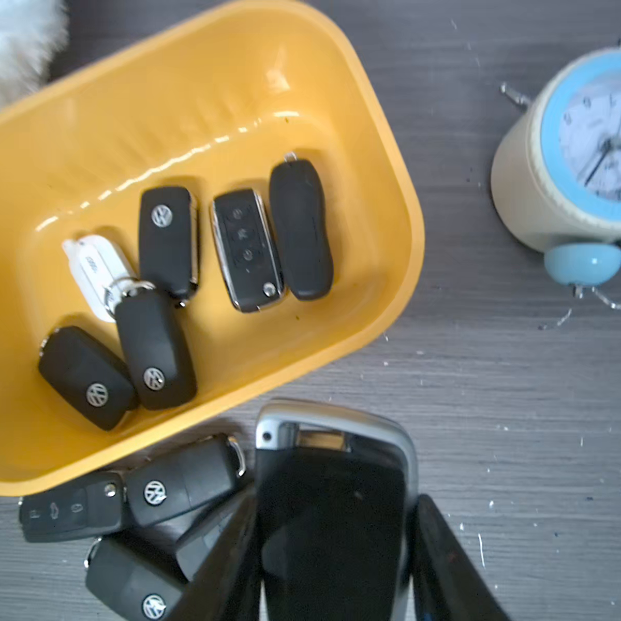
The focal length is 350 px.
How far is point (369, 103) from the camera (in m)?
0.159
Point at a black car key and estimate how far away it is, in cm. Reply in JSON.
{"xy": [80, 367], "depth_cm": 19.9}
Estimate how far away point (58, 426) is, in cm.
19.3
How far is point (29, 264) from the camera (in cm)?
21.6
